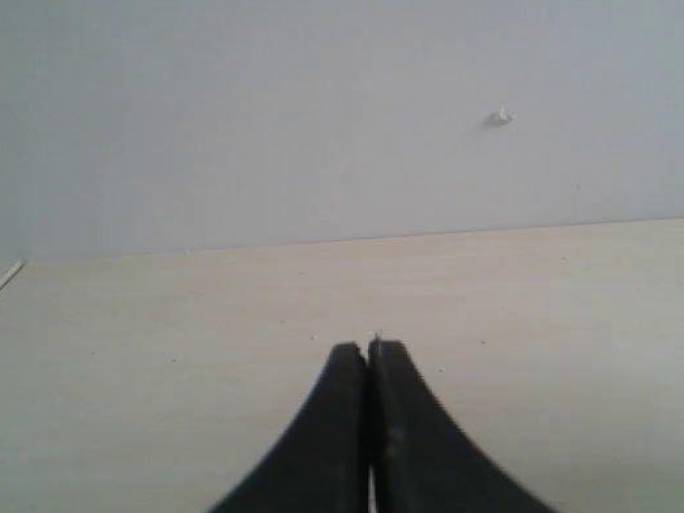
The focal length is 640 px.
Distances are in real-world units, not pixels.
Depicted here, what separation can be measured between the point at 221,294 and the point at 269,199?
121mm

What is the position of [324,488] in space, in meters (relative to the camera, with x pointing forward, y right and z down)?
(0.073, -0.002, 0.026)

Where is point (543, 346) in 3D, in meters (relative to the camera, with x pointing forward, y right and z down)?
(0.505, 0.158, 0.070)

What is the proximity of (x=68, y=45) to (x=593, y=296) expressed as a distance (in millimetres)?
536

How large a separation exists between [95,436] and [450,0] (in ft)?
1.51

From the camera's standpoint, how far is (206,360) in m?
0.53

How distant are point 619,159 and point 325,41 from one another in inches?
12.63

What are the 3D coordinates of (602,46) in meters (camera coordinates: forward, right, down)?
(0.590, 0.244, -0.197)

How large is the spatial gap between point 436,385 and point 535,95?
313mm

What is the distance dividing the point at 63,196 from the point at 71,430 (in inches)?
12.21

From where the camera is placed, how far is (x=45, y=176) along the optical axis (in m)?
0.69

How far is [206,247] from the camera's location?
2.366 ft

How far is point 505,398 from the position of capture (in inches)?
17.89

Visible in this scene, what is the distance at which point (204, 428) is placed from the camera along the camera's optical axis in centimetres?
45.8

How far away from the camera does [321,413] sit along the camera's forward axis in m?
0.09

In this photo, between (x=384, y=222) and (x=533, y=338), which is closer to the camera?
(x=533, y=338)

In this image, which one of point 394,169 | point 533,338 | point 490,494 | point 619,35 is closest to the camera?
point 490,494

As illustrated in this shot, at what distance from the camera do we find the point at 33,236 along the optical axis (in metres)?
0.72

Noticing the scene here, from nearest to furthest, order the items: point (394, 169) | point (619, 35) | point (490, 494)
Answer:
point (490, 494) < point (619, 35) < point (394, 169)

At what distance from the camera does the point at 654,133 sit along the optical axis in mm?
632

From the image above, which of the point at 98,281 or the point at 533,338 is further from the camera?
the point at 98,281

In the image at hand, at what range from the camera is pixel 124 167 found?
2.216 feet

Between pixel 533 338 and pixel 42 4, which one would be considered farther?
pixel 42 4
